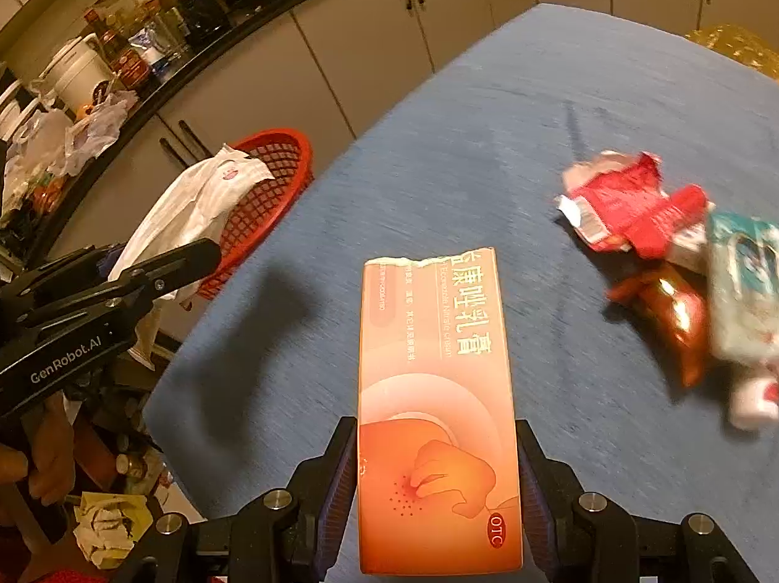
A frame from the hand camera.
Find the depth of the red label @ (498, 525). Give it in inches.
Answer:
3.4 inches.
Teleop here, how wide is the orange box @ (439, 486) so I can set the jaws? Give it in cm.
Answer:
4.2 centimetres.
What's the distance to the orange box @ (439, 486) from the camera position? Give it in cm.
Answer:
9.2 centimetres.
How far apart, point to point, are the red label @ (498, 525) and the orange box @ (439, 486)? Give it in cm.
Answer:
1.9 centimetres.
